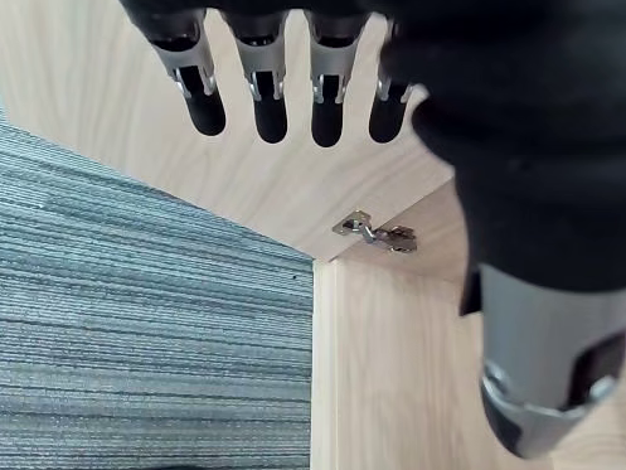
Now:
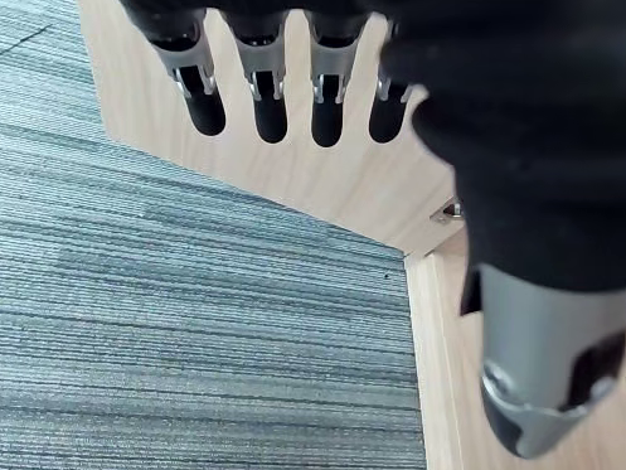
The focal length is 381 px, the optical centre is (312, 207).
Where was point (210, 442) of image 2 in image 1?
[100, 438]
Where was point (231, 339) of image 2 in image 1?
[130, 337]
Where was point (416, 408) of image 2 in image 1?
[307, 400]
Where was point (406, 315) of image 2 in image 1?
[308, 314]
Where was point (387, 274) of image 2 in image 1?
[295, 275]
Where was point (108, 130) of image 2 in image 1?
[8, 111]
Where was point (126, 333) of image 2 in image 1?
[15, 329]
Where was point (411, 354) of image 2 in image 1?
[308, 351]
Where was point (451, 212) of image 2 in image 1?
[350, 226]
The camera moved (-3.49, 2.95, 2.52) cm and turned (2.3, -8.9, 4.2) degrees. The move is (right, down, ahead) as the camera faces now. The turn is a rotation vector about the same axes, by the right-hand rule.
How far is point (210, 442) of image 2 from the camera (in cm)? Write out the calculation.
Same point in image 1: (100, 438)
Lens distortion: small
With the camera's turn undone = (100, 438) rotated by (-2.3, 8.9, -4.2) degrees = (184, 455)
Shift in x = 184 − 210 = -26 px
Pixels from centre = 184 − 312 = -128 px
Depth = (focal length × move right − pixels from centre × move ahead) ÷ shift = (381 × (-3.49) − (-128) × 2.52) ÷ (-26) = (-1329.69 − (-322.56)) ÷ (-26) = -1007.13 ÷ (-26) = 38.7 cm
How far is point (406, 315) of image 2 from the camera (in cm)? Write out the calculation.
Same point in image 1: (308, 314)
Lens distortion: small
With the camera's turn undone = (308, 314) rotated by (-2.3, 8.9, -4.2) degrees = (377, 330)
Shift in x = 377 − 406 = -29 px
Pixels from centre = 377 − 312 = 65 px
Depth = (focal length × move right − pixels from centre × move ahead) ÷ shift = (381 × (-3.49) − 65 × 2.52) ÷ (-29) = (-1329.69 − 163.8) ÷ (-29) = -1493.49 ÷ (-29) = 51.5 cm
